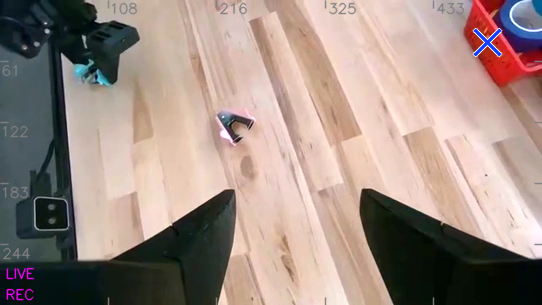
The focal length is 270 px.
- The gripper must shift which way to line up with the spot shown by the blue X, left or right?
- Right
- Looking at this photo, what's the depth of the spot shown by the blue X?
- 0.323 meters
